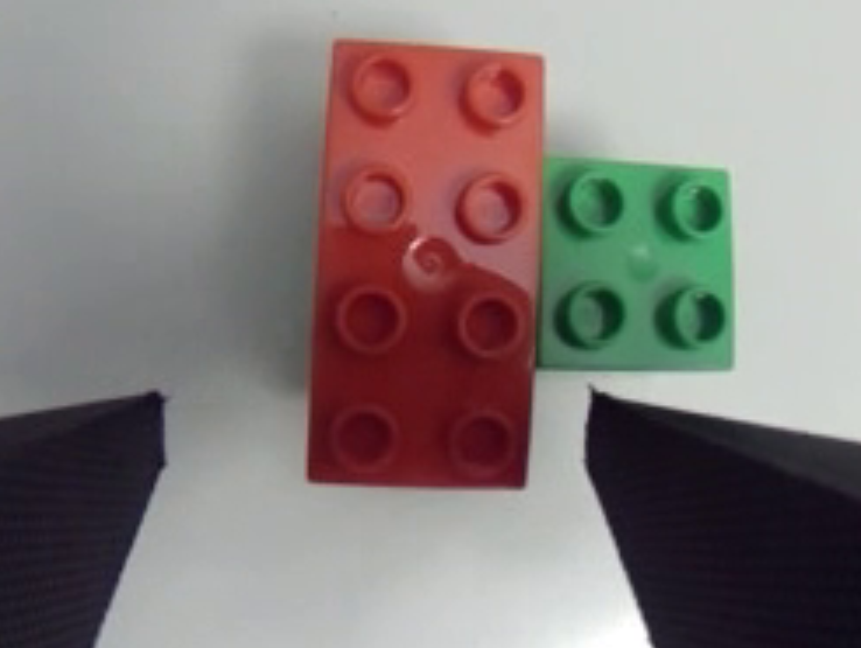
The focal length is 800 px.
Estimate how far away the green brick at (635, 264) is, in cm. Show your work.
Real span ≈ 3.1 cm
Edges: (635, 162), (635, 369)
Span in pixels = 369 − 162 = 207 px
Distance from the camera = focal length × real span / span in pixels = 800 × 3.1 / 207 = 12.0 cm
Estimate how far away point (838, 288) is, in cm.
15.3
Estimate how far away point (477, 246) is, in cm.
11.0
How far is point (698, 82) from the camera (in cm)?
16.1
